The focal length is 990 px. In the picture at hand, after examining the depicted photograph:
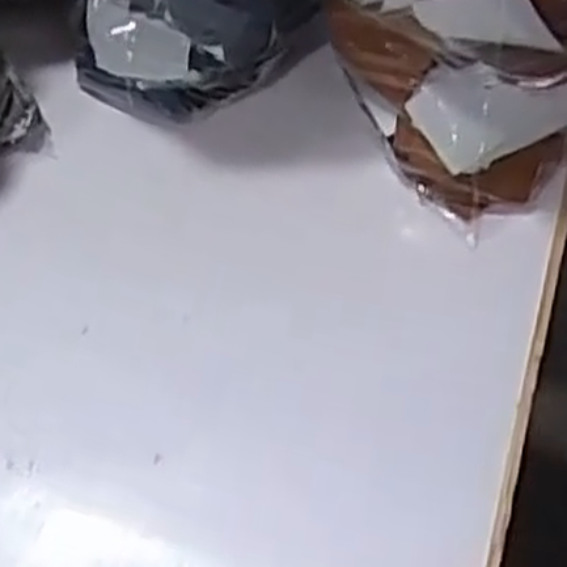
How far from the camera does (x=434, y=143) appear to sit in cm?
55.3

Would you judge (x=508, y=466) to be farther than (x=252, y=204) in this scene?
No

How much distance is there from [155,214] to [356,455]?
0.186 m

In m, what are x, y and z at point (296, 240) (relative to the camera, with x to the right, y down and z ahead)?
(0.007, -0.025, 0.564)

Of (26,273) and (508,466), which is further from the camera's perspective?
(26,273)

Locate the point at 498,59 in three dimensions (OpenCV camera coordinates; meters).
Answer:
(0.111, -0.116, 0.515)

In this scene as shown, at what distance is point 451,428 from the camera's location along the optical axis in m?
0.499

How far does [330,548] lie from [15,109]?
334 millimetres

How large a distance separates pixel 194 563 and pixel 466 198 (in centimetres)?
25.0

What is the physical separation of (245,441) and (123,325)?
0.307ft

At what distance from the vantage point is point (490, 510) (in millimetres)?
465

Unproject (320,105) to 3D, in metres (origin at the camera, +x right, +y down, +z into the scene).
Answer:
(0.024, -0.115, 0.634)

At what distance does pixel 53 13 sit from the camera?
2.226 ft

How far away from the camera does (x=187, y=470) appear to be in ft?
1.605

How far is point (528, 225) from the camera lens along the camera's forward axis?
571mm

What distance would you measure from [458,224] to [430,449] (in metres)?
0.137

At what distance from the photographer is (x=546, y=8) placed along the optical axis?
49.4 cm

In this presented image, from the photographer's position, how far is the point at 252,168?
0.605 m

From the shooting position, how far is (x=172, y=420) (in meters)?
0.503

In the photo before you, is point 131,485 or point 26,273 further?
point 26,273

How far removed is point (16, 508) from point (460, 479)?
208 mm
